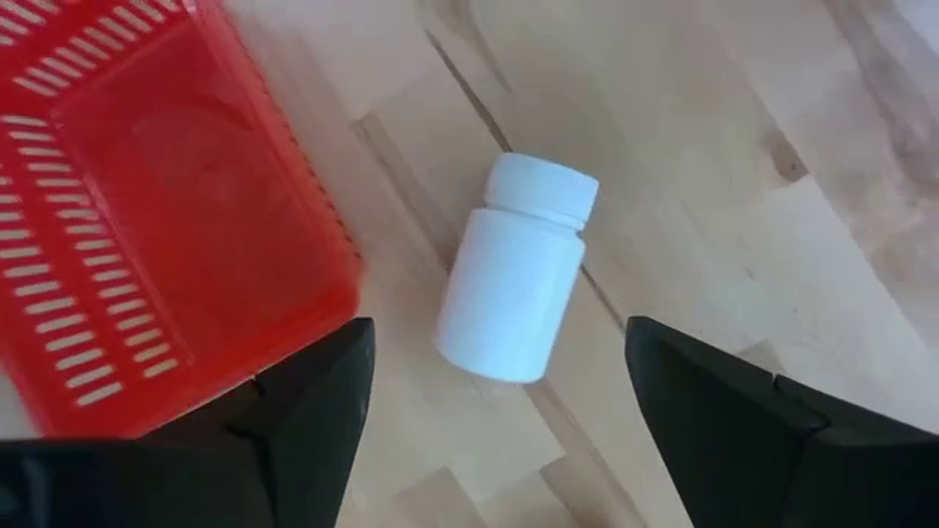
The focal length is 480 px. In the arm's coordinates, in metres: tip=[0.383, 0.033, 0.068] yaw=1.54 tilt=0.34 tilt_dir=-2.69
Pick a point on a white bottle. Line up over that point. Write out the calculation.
White bottle: at (520, 255)
Going straight down, the gripper lands at: (522, 314)
Offset right in the image ≈ -0.001 m
Offset up in the image ≈ 0.018 m
Image right, in the arm's axes = (cos(yaw), sin(yaw)) = (cos(1.54), sin(1.54)) = (0.031, 1.000)
Image up, in the arm's axes = (-sin(yaw), cos(yaw)) = (-1.000, 0.031)
Move = offset right × image right + offset up × image up = -0.001 × (0.031, 1.000) + 0.018 × (-1.000, 0.031) = (-0.018, 0.000) m
New position = tip + move = (0.383, 0.033) + (-0.018, 0.000) = (0.365, 0.033) m
Length of the move = √((-0.018)² + 0.000²) = 0.018 m
Lined up before the move (within 0.02 m)? 0.018 < 0.02, so yes
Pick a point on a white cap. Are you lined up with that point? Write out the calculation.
White cap: at (539, 188)
Going straight down, the gripper lands at: (522, 314)
Offset right in the image ≈ 0.005 m
Offset up in the image ≈ 0.038 m
Image right, in the arm's axes = (cos(yaw), sin(yaw)) = (cos(1.54), sin(1.54)) = (0.031, 1.000)
Image up, in the arm's axes = (-sin(yaw), cos(yaw)) = (-1.000, 0.031)
Move = offset right × image right + offset up × image up = 0.005 × (0.031, 1.000) + 0.038 × (-1.000, 0.031) = (-0.038, 0.006) m
New position = tip + move = (0.383, 0.033) + (-0.038, 0.006) = (0.345, 0.039) m
Length of the move = √((-0.038)² + 0.006²) = 0.038 m
Lined up (within 0.02 m)? 0.038 ≥ 0.02, so no
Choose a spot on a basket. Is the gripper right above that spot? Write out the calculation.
Basket: at (181, 269)
Going straight down, the gripper lands at: (522, 314)
Offset right in the image ≈ -0.145 m
Offset up in the image ≈ 0.010 m
Image right, in the arm's axes = (cos(yaw), sin(yaw)) = (cos(1.54), sin(1.54)) = (0.031, 1.000)
Image up, in the arm's axes = (-sin(yaw), cos(yaw)) = (-1.000, 0.031)
Move = offset right × image right + offset up × image up = -0.145 × (0.031, 1.000) + 0.010 × (-1.000, 0.031) = (-0.014, -0.145) m
New position = tip + move = (0.383, 0.033) + (-0.014, -0.145) = (0.369, -0.112) m
Length of the move = √((-0.014)² + (-0.145)²) = 0.146 m
Lined up (within 0.02 m)? 0.146 ≥ 0.02, so no
